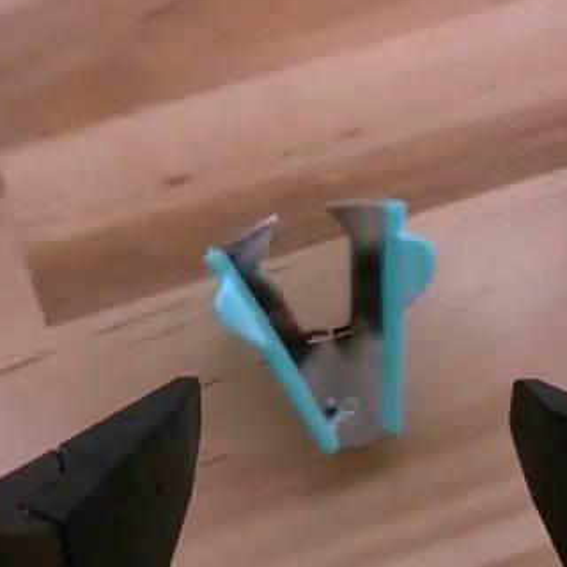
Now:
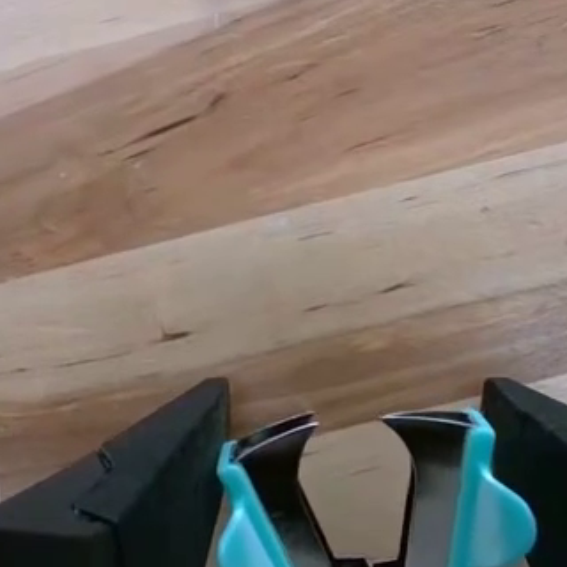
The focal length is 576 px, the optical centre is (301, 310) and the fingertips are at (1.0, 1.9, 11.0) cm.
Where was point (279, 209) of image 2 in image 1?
[255, 76]
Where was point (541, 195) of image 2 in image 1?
[459, 57]
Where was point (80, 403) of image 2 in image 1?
[105, 240]
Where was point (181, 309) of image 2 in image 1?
[179, 160]
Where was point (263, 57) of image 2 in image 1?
out of view
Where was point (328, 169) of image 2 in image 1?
[292, 42]
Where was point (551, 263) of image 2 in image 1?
[468, 109]
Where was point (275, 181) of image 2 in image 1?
[251, 53]
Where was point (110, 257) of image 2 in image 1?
[119, 120]
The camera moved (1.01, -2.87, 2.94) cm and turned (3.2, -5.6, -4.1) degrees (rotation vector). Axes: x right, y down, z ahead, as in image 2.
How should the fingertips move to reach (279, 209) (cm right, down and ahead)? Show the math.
In image 1: (255, 76)
Lens distortion: small
Corrected for the turn = (255, 76) rotated by (-3.2, 5.6, 4.1) degrees = (327, 112)
Parallax in y = 112 - 209 = -97 px
Pixels from centre = 112 - 310 = -198 px
Depth = (focal length * move down - pixels from centre * move ahead) / parallax = (576 * (-2.87) - (-198) * 2.94) / (-97) = (-1653.12 - (-582.12)) / (-97) = -1071 / (-97) = 11.0 cm
Right of the camera = (x - centre x) * depth / focal length = (279 - 301) * 11.0 / 576 = -0.4 cm
Down from the camera = (y - centre y) * depth / focal length = (209 - 310) * 11.0 / 576 = -1.9 cm
Offset = (right, down, depth) - fingertips = (-0.4, -1.9, 11.0) - (1.0, 1.9, 11.0) = (-1.4, -3.8, 0.0) cm
Would closing now pinch that exact spot? no
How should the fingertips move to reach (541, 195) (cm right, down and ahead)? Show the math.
In image 1: (459, 57)
Lens distortion: small
Corrected for the turn = (459, 57) rotated by (-3.2, 5.6, 4.1) degrees = (534, 101)
Parallax in y = 101 - 195 = -94 px
Pixels from centre = 101 - 310 = -209 px
Depth = (focal length * move down - pixels from centre * move ahead) / parallax = (576 * (-2.87) - (-209) * 2.94) / (-94) = (-1653.12 - (-614.46)) / (-94) = -1038.66 / (-94) = 11.0 cm
Right of the camera = (x - centre x) * depth / focal length = (541 - 301) * 11.0 / 576 = 4.6 cm
Down from the camera = (y - centre y) * depth / focal length = (195 - 310) * 11.0 / 576 = -2.2 cm
Offset = (right, down, depth) - fingertips = (4.6, -2.2, 11.0) - (1.0, 1.9, 11.0) = (3.6, -4.1, 0.0) cm
Would closing now pinch that exact spot? no
